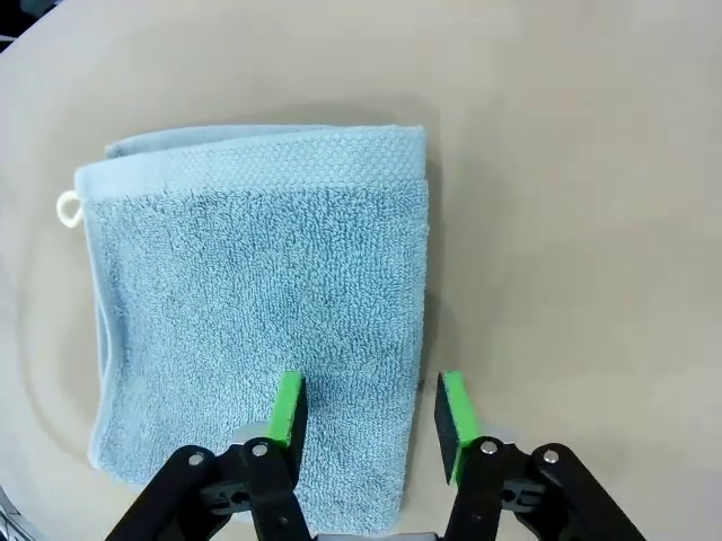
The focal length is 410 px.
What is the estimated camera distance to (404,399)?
0.467ft

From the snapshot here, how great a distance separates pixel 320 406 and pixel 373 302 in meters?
0.045

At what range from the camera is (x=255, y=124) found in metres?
0.160

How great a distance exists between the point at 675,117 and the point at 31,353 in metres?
0.440

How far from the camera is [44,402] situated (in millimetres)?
270

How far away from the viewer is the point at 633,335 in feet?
0.444

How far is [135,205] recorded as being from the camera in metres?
0.146

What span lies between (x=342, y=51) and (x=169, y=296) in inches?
4.81

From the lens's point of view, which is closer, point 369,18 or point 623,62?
point 623,62

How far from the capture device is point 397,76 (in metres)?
0.141

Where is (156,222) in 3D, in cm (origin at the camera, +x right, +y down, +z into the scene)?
(-8.1, -2.2, 14.6)

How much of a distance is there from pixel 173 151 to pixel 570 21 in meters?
0.156

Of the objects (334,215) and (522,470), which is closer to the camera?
(522,470)

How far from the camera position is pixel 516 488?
0.289ft

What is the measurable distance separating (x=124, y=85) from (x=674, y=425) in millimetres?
318

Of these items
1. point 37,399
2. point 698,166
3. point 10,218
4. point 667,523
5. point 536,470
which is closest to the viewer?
point 536,470

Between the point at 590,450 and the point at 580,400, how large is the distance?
2.8 centimetres

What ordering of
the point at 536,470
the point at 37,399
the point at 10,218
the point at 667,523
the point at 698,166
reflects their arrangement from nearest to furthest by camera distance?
1. the point at 536,470
2. the point at 698,166
3. the point at 667,523
4. the point at 10,218
5. the point at 37,399

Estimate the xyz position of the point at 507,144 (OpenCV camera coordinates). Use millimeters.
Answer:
(52, -48, 135)

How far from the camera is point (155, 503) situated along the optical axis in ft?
0.255

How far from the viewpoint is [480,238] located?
146 millimetres

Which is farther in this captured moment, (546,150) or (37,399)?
(37,399)

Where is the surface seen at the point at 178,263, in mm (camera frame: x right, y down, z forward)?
(-73, -6, 151)
